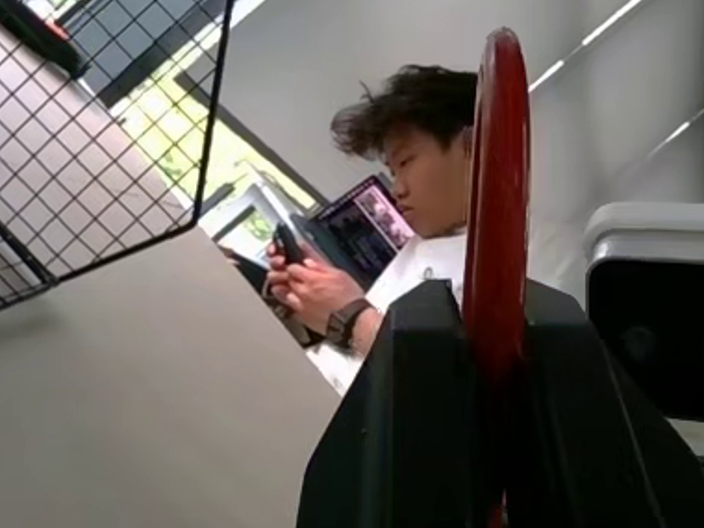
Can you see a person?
yes
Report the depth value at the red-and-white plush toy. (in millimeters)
not found
